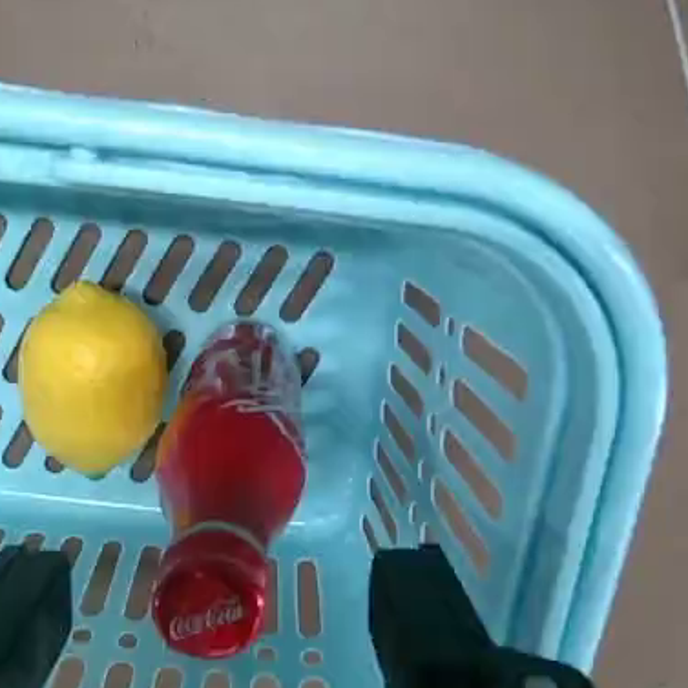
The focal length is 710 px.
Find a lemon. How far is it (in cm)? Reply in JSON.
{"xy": [95, 376], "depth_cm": 28.8}
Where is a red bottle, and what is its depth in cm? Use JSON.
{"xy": [230, 479], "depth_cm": 21.0}
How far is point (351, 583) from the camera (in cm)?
33.3
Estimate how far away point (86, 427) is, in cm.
29.4
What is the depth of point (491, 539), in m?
0.208
